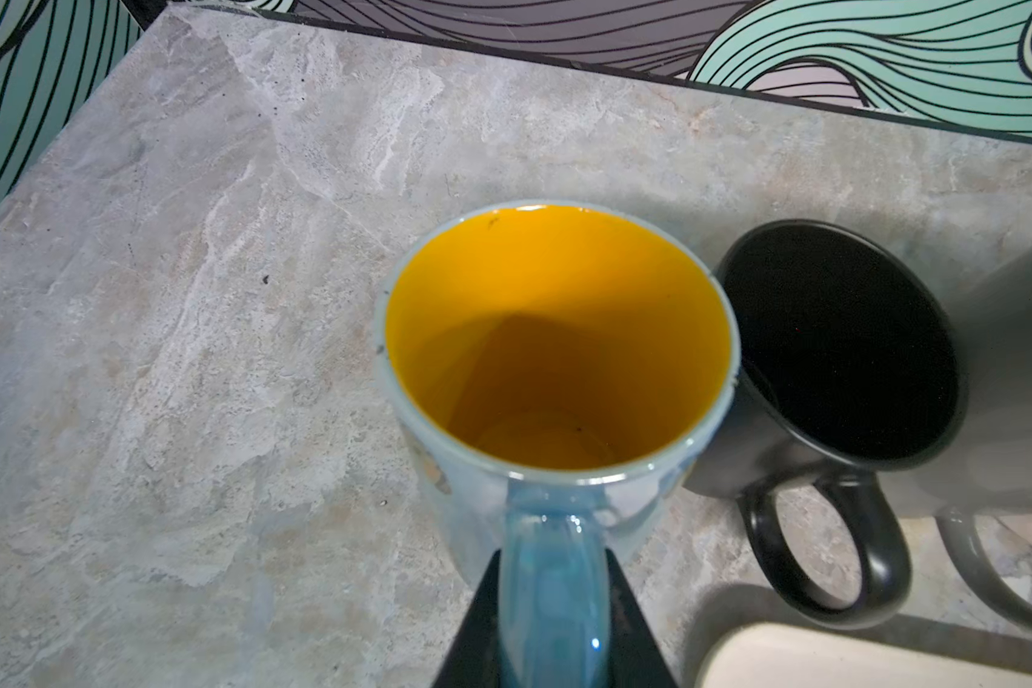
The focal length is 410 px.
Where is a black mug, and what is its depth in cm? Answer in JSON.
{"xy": [796, 431], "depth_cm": 11.7}
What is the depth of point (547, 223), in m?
0.11
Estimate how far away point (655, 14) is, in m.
0.32
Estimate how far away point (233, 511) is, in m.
0.18
